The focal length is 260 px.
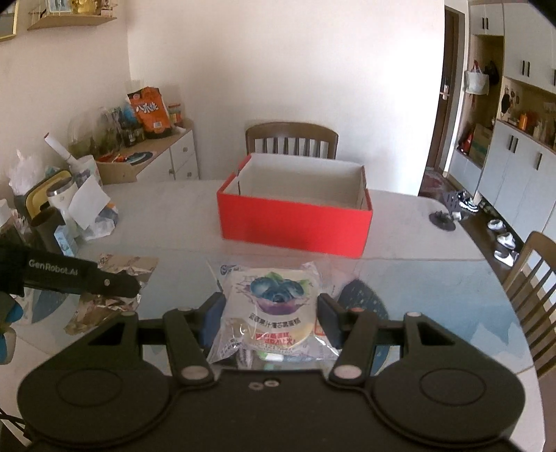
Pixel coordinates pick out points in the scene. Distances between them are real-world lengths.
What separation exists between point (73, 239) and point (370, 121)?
4.350 feet

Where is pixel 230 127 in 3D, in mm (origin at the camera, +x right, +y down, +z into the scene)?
(-217, -567, 1236)

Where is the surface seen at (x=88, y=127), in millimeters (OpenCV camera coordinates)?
(-730, -438, 768)

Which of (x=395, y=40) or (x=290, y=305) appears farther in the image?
(x=395, y=40)

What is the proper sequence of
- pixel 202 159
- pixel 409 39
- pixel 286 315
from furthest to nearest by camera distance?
pixel 202 159 → pixel 409 39 → pixel 286 315

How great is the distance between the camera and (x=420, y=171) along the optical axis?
1.285 meters

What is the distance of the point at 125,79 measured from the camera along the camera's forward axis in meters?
1.005

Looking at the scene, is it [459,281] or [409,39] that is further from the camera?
[409,39]

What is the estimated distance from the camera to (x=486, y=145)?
1794mm

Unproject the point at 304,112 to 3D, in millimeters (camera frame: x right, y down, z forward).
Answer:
(156, -615, 1162)

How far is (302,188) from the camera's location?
2.095ft

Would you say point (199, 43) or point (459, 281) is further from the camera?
point (199, 43)

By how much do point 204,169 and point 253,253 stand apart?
3.455 ft

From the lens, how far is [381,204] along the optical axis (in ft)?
2.080

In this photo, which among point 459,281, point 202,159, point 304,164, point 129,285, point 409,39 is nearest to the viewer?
point 129,285

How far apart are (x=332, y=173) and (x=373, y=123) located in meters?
0.797

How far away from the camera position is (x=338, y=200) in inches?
24.93

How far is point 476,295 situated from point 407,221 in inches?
10.13

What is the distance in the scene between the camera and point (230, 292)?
5.28 inches

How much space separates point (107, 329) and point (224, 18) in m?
1.334

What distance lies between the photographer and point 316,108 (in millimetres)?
1144

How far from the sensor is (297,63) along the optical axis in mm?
1008

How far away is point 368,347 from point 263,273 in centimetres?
8.4
